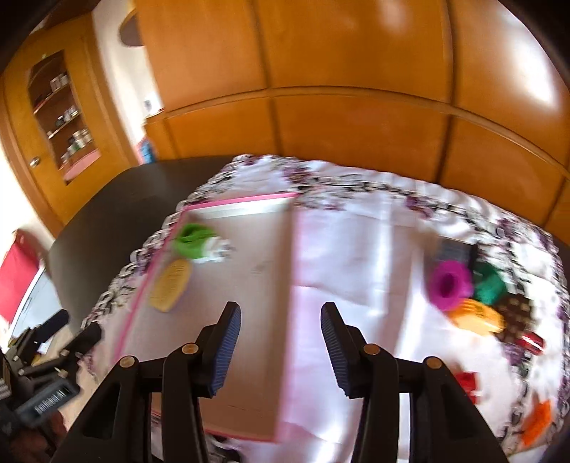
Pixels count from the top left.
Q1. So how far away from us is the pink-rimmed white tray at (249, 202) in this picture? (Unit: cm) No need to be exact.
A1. ~31 cm

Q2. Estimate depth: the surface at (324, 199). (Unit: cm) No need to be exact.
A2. ~33 cm

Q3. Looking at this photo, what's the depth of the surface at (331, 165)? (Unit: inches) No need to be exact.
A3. ~16 in

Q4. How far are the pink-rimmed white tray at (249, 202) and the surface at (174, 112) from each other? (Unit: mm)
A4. ~478 mm

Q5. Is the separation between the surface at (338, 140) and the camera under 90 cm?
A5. yes

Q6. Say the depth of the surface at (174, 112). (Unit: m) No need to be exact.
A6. ~0.51 m

